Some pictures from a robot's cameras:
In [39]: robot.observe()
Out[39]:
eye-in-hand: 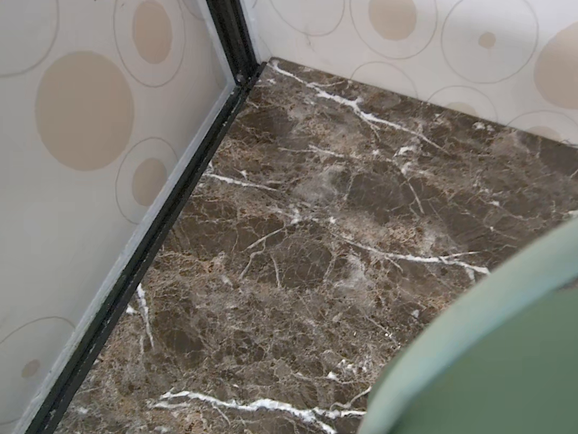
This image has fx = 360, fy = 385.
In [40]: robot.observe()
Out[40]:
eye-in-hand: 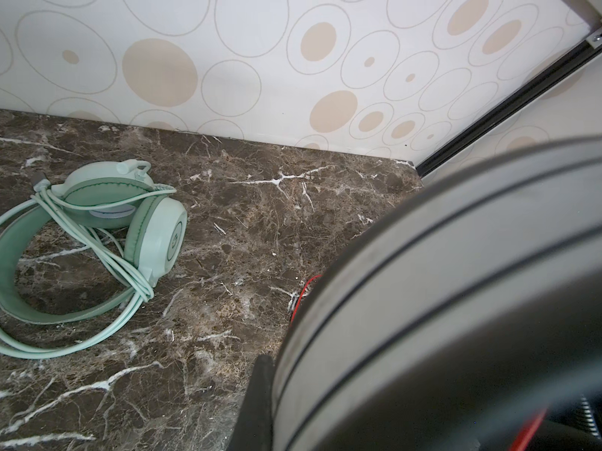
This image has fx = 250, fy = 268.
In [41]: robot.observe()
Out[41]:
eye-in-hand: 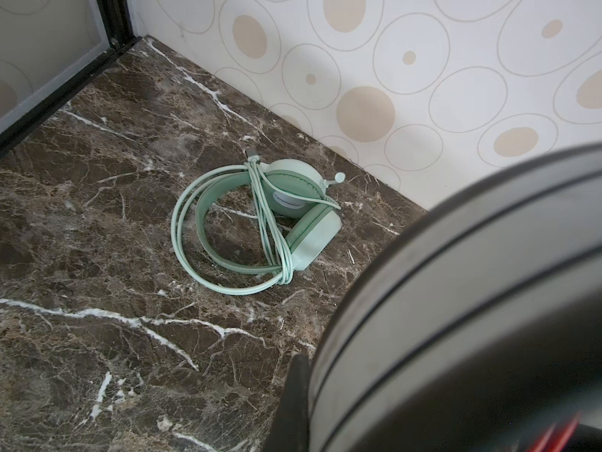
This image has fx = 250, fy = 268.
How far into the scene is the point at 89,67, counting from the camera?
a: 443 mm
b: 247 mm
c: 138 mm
a
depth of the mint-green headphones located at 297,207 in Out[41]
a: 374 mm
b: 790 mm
a
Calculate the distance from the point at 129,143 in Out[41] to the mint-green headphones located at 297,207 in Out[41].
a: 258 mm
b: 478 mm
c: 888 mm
a
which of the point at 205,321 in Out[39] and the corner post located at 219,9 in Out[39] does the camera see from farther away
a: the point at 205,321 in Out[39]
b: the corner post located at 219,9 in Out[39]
b
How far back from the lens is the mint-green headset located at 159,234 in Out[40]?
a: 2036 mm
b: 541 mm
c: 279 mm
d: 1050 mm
c
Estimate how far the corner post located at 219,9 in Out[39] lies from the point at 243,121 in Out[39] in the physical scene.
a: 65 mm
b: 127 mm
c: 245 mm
b
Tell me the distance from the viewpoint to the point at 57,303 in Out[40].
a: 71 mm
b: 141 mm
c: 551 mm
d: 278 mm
d
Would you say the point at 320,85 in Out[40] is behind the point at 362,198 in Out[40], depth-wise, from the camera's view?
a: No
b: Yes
a
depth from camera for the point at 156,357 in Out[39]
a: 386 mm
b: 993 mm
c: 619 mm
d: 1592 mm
a
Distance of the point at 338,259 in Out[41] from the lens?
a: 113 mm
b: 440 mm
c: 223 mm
b
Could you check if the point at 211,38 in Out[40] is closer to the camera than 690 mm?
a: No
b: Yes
b
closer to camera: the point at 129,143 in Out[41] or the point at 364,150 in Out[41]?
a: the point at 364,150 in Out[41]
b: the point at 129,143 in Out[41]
b
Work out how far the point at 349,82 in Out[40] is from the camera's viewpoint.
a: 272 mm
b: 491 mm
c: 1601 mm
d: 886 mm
b
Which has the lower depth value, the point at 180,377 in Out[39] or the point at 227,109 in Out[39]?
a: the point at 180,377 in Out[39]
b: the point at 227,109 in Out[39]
a
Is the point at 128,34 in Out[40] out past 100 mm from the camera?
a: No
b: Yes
b
